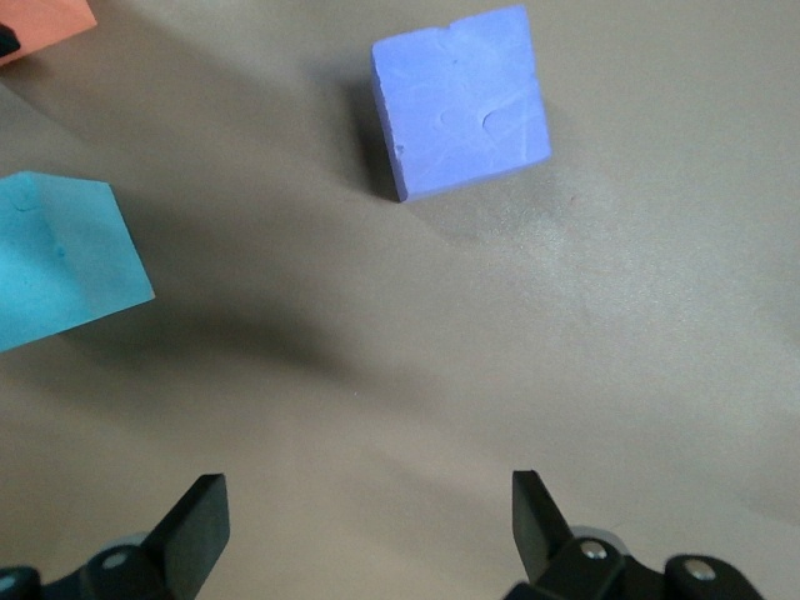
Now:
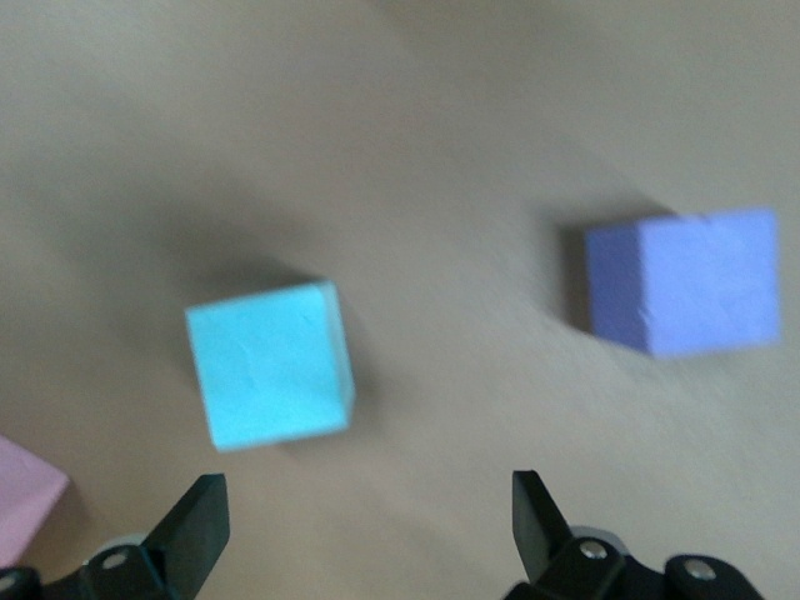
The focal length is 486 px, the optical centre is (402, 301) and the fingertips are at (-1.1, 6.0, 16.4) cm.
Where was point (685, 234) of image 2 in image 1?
[424, 48]
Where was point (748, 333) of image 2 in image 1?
[518, 155]
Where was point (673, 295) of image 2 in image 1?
[426, 124]
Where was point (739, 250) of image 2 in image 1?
[490, 59]
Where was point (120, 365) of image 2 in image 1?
out of view
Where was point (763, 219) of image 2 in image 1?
[512, 18]
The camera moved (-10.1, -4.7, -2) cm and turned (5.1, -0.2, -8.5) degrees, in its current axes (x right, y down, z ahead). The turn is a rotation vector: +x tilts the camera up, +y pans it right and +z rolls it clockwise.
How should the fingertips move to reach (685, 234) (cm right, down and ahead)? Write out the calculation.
Match in image 1: (424, 48)
Lens distortion: small
Without the rotation = (424, 48) rotated by (-5.1, 0.2, 8.5) degrees = (457, 106)
Shift in x = 457 - 685 = -228 px
Pixels from centre = 457 - 402 = 55 px
Depth = (focal length × move right - pixels from centre × move ahead) / shift = (486 × (-10.1) - 55 × (-2)) / (-228) = (-4908.6 - (-110)) / (-228) = -4798.6 / (-228) = 21.0 cm
Right of the camera = (x - centre x) × depth / focal length = (685 - 402) × 21.0 / 486 = 12.2 cm
Down from the camera = (y - centre y) × depth / focal length = (234 - 301) × 21.0 / 486 = -2.9 cm
Offset = (right, down, depth) - fingertips = (12.2, -2.9, 21.0) - (-1.1, 6.0, 16.4) = (13.3, -8.9, 4.6) cm
Would closing now pinch that exact spot? no
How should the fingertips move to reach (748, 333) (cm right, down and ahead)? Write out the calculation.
Match in image 1: (518, 155)
Lens distortion: small
Without the rotation = (518, 155) rotated by (-5.1, 0.2, 8.5) degrees = (534, 219)
Shift in x = 534 - 748 = -214 px
Pixels from centre = 534 - 402 = 132 px
Depth = (focal length × move right - pixels from centre × move ahead) / shift = (486 × (-10.1) - 132 × (-2)) / (-214) = (-4908.6 - (-264)) / (-214) = -4644.6 / (-214) = 21.7 cm
Right of the camera ≈ 15.6 cm
Down from the camera ≈ 1.4 cm
Offset = (right, down, depth) - fingertips = (15.6, 1.4, 21.7) - (-1.1, 6.0, 16.4) = (16.7, -4.6, 5.3) cm
Would closing now pinch that exact spot? no
